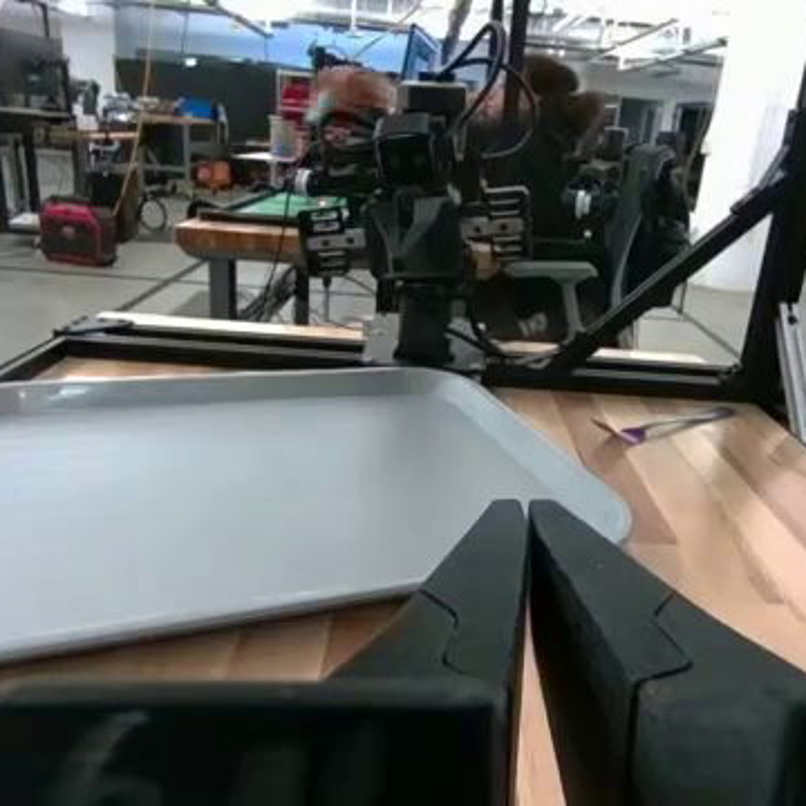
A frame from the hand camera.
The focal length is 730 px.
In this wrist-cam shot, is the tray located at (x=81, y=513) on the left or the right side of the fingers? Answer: left
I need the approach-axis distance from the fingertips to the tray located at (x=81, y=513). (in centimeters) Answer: 31.0
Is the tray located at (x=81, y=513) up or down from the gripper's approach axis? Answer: down
